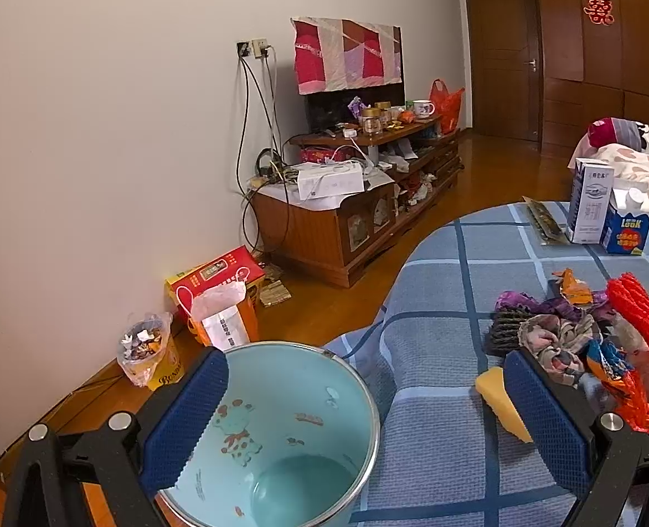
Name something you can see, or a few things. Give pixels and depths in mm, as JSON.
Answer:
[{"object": "light blue bucket", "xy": [266, 445], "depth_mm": 430}]

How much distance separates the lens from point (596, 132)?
1238 millimetres

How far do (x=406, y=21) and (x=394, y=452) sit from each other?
9.429 feet

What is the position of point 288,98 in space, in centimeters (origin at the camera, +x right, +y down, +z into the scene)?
(-19.5, -79.9, 153.2)

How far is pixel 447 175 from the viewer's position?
210.5 cm

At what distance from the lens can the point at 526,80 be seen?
114.42 inches

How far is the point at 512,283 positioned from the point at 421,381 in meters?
0.192

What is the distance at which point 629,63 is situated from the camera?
171.5 cm

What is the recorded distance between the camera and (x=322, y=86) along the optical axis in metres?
1.412

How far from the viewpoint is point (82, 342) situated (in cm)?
101.8

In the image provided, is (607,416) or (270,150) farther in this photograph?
(270,150)

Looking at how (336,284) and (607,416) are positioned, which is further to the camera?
(336,284)

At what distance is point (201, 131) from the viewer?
124.5cm

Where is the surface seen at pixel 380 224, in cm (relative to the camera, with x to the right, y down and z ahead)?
(25.3, -17.7, 153.0)

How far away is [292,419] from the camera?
0.422 metres

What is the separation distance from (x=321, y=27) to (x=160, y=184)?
38.38 inches

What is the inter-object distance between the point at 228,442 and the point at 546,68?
363.3 centimetres

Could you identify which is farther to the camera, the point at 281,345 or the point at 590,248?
the point at 590,248
